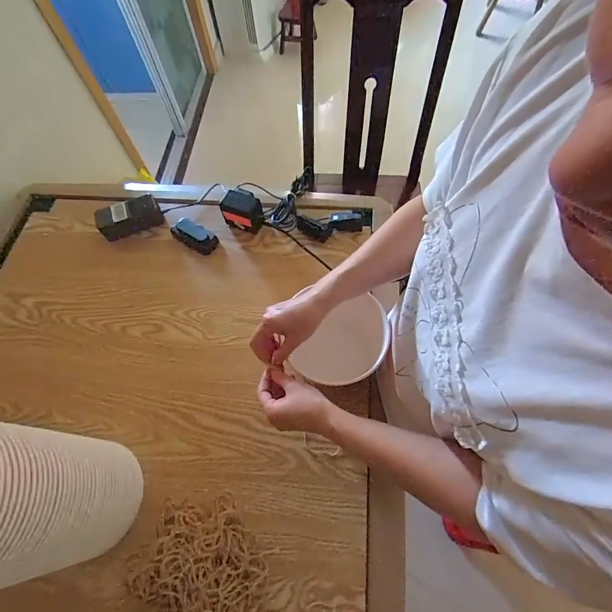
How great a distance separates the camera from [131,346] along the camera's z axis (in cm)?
66.2

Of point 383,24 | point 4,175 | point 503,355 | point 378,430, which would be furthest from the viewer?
point 4,175

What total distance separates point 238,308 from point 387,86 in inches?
34.33

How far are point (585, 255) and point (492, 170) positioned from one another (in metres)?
0.122

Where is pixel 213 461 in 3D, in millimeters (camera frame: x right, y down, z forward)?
(-152, 253, 564)

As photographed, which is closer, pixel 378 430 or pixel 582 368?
pixel 582 368

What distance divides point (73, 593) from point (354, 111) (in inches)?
51.65

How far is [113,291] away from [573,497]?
2.540 feet

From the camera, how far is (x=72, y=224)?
788mm

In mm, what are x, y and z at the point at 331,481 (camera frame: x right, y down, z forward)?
(40, 278, 548)

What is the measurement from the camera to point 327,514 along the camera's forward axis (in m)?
0.530

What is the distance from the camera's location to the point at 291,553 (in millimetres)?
505

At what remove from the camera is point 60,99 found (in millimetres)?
1168

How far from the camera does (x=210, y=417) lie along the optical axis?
1.959ft

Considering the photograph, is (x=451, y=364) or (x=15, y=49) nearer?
(x=451, y=364)

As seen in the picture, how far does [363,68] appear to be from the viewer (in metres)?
1.013

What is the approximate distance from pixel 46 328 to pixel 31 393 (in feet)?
0.433

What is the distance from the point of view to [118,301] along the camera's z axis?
2.320 ft

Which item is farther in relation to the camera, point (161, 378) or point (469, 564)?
point (161, 378)

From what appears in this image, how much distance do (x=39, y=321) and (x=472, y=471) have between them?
794mm

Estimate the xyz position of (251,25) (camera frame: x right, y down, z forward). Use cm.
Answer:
(-35.0, -180.8, 223.3)

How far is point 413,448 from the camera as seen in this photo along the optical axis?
0.402 meters

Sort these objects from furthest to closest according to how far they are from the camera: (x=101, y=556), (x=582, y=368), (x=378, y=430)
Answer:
1. (x=101, y=556)
2. (x=378, y=430)
3. (x=582, y=368)
